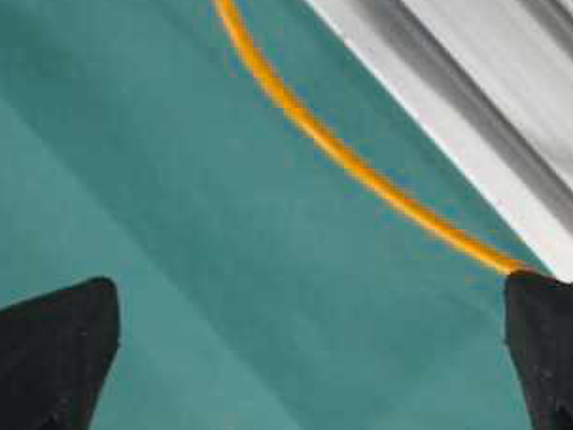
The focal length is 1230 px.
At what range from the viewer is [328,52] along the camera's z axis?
0.356m

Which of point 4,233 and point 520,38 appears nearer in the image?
point 520,38

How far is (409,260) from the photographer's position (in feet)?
1.188

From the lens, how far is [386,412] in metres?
0.371

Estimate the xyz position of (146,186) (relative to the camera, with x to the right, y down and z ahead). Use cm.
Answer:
(-4.2, -0.9, 37.4)

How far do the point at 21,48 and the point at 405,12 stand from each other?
0.402 ft

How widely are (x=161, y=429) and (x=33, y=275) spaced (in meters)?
0.063

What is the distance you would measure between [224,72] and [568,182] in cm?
10.6

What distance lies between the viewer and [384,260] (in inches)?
14.31

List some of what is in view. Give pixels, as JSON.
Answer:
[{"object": "rubber band", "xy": [524, 61]}]

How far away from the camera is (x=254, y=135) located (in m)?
0.365

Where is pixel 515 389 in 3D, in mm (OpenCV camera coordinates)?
(68, 52, 362)

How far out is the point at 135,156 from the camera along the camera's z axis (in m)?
0.373

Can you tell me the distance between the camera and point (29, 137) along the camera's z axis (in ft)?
1.244

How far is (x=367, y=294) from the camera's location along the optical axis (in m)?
0.366

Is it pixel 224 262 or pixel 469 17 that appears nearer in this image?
pixel 469 17

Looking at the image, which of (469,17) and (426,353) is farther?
(426,353)

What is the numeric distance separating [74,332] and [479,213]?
235 millimetres
